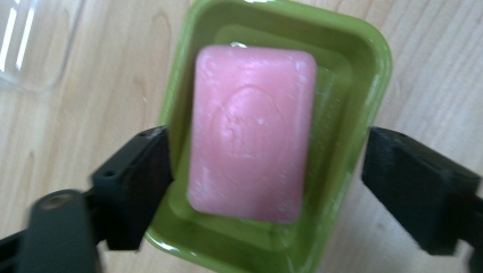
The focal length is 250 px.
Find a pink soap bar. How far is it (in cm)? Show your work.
Pixel: (255, 81)
Opposite edges: (241, 217), (258, 47)
Size in pixels = sqrt((258 - 241)^2 + (217 - 47)^2) = 171 px
True size ≈ 7.2 cm
Distance from the camera = focal length * true size / size in pixels = 250 * 7.2 / 171 = 10.5 cm
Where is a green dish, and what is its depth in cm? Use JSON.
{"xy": [230, 245], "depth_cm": 12.9}
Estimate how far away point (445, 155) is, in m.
0.131
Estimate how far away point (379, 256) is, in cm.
14.2
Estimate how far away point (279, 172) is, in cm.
10.3
